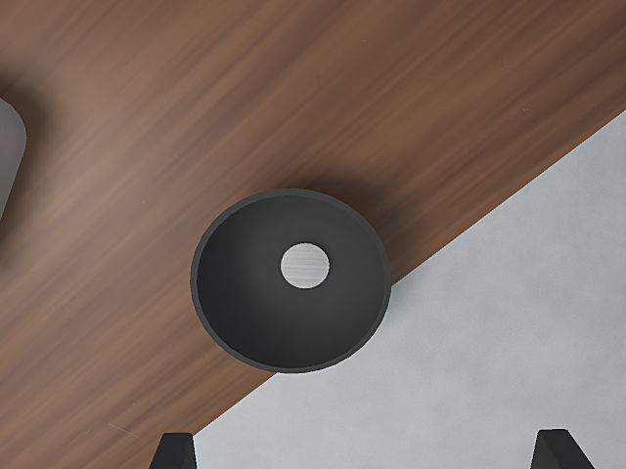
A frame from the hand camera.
The bowl at pixel (276, 308) and the coin at pixel (304, 265) sit about 1.1 in from each other.
The picture puts the bowl at pixel (276, 308) at a depth of 9.0 in.
The point at (253, 314) has a depth from the camera of 8.8 in.
Looking at the point at (104, 22) and the point at (71, 308), the one further back is the point at (71, 308).
Looking at the coin at pixel (304, 265) and the point at (291, 444), the camera sits closer to the coin at pixel (304, 265).
The straight-line distance between the point at (291, 444) and the point at (542, 276) is 6.6 in.
